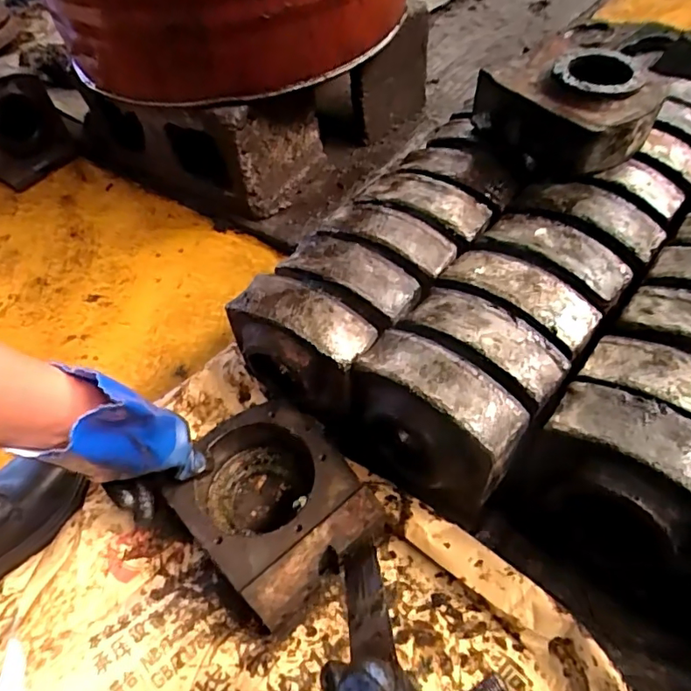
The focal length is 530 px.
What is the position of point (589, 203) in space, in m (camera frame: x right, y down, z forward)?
(0.261, -0.152, 0.567)

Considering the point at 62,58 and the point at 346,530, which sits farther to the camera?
the point at 62,58

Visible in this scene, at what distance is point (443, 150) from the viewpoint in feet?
2.18

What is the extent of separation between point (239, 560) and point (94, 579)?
16.8cm

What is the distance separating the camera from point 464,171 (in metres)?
0.62

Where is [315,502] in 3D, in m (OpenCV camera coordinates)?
(-0.029, 0.152, 0.512)

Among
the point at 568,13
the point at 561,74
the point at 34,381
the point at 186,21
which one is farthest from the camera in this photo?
the point at 568,13

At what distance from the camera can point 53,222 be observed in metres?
0.95

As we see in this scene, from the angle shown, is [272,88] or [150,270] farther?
[150,270]

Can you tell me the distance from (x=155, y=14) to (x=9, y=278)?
488 millimetres

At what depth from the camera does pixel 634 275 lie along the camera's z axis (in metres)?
0.54

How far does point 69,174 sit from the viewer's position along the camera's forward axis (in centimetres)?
107.3

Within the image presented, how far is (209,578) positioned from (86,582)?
0.397ft

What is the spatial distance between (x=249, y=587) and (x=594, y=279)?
0.44m

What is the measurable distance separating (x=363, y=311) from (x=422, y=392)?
12.1cm

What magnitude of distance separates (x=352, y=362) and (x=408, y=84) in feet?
2.01

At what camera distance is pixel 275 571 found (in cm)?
47.2

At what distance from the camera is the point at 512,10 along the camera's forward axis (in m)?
1.18

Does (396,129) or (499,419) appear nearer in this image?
(499,419)

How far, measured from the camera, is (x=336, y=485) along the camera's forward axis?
0.52m

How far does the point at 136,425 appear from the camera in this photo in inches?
16.48

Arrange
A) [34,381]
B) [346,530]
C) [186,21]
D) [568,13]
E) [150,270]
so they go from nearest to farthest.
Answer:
[34,381] → [346,530] → [186,21] → [150,270] → [568,13]

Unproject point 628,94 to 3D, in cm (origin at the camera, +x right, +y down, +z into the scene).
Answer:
(29.7, -26.3, 55.7)
